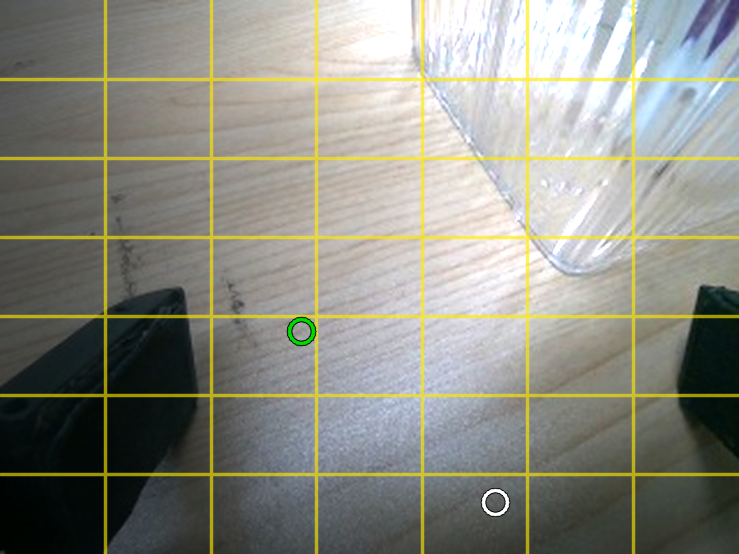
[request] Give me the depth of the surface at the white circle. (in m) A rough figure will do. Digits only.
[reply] 0.09
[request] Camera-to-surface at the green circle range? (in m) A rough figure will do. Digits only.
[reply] 0.11
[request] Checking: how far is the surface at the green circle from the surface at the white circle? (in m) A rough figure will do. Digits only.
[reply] 0.05
